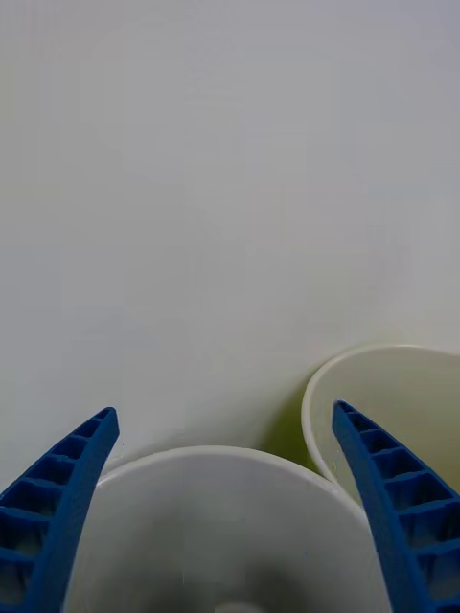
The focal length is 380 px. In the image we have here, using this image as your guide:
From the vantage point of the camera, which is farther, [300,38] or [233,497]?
[233,497]

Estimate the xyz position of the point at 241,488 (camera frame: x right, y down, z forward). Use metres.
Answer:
(0.009, 0.117, 0.243)

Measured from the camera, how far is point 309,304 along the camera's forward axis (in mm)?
283

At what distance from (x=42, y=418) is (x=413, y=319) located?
0.35m

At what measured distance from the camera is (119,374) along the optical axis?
8.30 inches

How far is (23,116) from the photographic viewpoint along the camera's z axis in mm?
146

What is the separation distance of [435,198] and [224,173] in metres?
0.22

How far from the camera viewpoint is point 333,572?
217 mm

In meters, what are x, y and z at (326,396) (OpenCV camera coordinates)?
(0.080, 0.072, 0.308)

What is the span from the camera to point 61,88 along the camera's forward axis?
0.15 meters

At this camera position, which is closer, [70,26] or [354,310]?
[70,26]

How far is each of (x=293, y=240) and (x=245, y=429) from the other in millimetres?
153

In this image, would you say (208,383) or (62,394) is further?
(208,383)

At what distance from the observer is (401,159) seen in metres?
0.28

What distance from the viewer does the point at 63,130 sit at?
6.12 inches

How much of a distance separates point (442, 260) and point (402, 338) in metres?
0.09

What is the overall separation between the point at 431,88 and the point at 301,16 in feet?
0.44

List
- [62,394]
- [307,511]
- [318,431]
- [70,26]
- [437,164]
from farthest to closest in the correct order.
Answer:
[437,164] → [318,431] → [307,511] → [62,394] → [70,26]

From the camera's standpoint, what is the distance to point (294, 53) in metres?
0.20

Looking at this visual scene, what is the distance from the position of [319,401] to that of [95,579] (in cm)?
19.4

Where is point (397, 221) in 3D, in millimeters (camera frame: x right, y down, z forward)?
(139, -71, 308)

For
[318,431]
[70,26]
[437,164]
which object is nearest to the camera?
[70,26]

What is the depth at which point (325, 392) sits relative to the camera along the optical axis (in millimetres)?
309
